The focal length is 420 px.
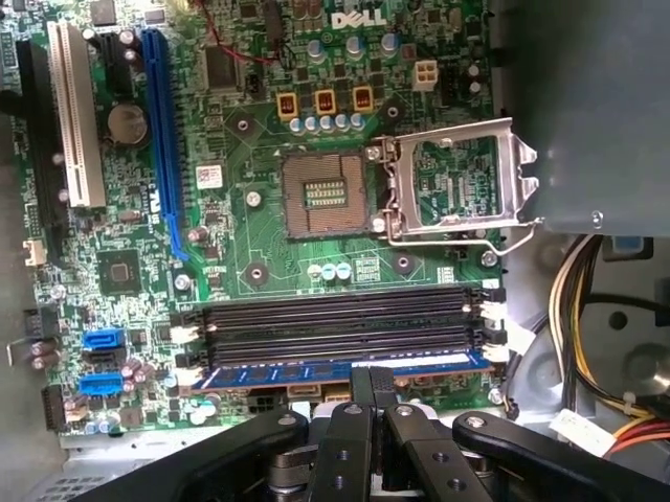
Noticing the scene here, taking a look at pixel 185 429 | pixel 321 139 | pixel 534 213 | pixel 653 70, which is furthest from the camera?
pixel 185 429

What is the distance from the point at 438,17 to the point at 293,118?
0.086m

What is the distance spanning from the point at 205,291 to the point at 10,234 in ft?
0.331

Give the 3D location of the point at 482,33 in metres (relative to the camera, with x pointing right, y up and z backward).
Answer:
(0.071, 0.108, -0.199)

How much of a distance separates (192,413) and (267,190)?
125 millimetres

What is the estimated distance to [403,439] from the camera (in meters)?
0.100

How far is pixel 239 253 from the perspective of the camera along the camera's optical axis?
0.212 meters

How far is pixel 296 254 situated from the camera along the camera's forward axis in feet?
0.693

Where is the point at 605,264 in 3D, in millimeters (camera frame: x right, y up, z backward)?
(143, -5, -217)

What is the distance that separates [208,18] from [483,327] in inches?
7.98

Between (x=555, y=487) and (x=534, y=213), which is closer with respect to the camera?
(x=555, y=487)

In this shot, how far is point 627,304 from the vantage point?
0.715ft

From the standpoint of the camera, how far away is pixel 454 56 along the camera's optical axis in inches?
7.92

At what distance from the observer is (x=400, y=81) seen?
20.3 centimetres

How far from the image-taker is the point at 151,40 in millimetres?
196

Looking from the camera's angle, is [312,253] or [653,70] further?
[312,253]

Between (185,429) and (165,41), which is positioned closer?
(165,41)

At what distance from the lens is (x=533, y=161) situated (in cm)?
17.6

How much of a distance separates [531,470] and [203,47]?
218mm

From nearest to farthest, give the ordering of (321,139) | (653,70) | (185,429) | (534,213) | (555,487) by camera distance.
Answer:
(555,487) < (653,70) < (534,213) < (321,139) < (185,429)

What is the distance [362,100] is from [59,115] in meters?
0.152

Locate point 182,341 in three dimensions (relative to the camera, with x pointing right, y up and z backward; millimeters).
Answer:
(-74, -41, -198)

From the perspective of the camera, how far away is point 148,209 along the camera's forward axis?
211 millimetres
